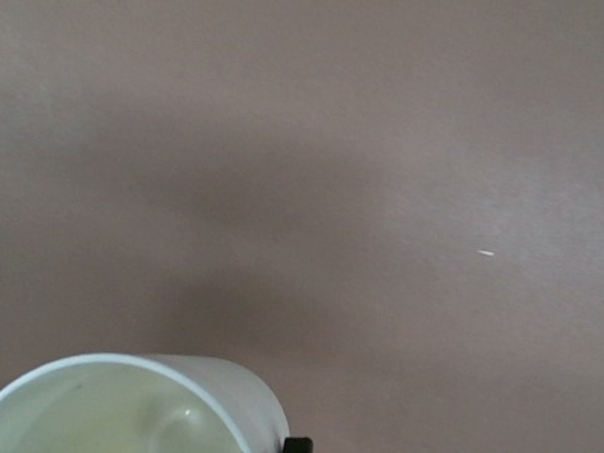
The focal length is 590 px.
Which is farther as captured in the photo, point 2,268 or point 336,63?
point 2,268

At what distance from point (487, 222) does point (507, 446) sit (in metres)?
0.113

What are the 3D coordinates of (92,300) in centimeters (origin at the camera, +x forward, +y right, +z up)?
(31.1, -11.0, -3.9)

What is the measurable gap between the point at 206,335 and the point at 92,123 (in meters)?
0.124

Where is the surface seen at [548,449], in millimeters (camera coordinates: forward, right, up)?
(283, 123, -111)

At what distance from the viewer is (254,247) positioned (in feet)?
0.980

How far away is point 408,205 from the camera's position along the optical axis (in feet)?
0.945

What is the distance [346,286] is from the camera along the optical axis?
0.293m

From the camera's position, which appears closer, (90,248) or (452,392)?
(452,392)

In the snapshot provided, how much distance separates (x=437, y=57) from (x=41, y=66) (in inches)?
7.89

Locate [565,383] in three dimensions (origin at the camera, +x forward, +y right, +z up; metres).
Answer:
(0.281, 0.129, -0.077)

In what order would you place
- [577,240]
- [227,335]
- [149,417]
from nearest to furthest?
[149,417], [577,240], [227,335]

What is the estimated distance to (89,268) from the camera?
31.1 centimetres

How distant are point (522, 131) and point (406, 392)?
140mm

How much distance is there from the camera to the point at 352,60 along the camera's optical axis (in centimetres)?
28.9

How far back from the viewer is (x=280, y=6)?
29.2 centimetres

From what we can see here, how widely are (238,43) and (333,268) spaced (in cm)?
12.1

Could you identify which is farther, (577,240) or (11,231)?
(11,231)

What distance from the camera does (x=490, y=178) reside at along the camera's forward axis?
0.927 feet

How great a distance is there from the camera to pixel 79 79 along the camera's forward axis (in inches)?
12.09

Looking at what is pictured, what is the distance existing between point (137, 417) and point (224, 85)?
169 mm

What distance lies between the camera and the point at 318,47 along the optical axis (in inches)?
11.45

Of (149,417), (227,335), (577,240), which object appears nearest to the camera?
(149,417)
